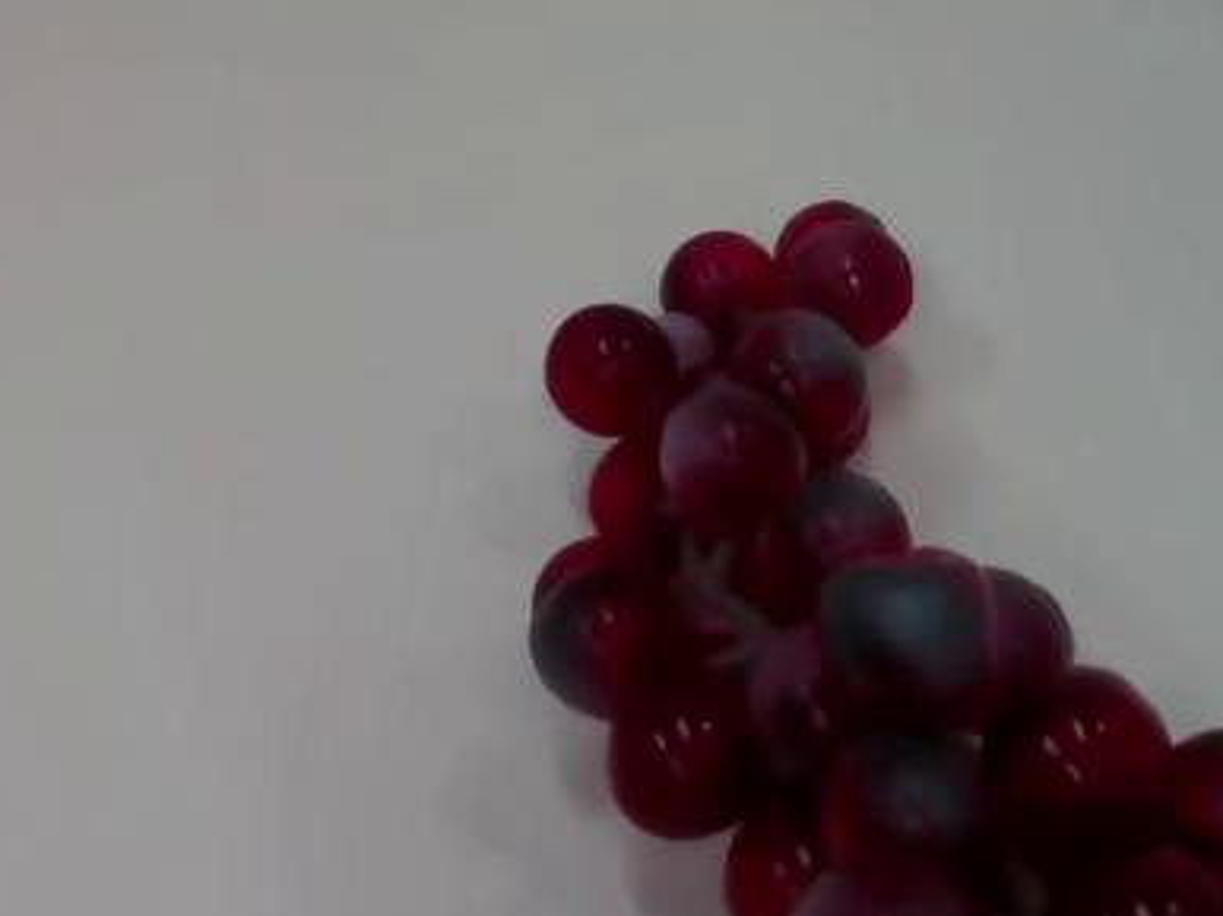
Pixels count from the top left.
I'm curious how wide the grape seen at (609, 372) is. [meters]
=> Approximately 0.018 m
